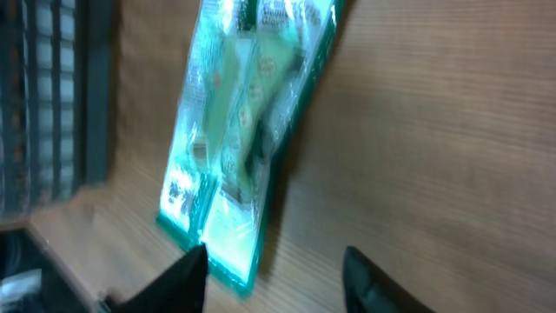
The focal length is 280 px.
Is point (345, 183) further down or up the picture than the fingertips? up
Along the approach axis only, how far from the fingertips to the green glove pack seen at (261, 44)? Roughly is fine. ~14 cm
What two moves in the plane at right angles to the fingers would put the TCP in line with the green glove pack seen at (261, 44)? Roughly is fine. 1 cm left; 6 cm up
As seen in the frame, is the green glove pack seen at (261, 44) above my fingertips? yes
